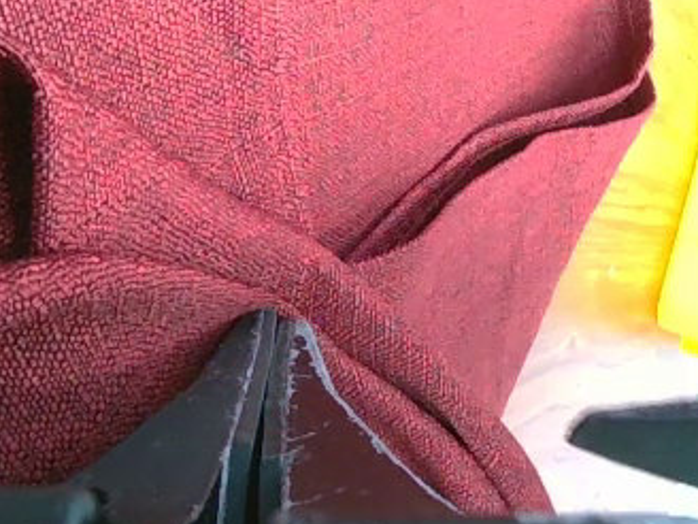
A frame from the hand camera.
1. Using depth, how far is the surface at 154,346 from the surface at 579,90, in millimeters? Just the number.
174
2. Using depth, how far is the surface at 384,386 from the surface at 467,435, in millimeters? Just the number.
28
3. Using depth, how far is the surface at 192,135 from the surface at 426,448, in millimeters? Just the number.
85
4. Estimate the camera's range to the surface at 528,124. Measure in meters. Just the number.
0.222
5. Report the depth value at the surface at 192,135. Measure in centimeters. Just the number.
13.4
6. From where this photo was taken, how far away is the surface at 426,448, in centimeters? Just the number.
17.8
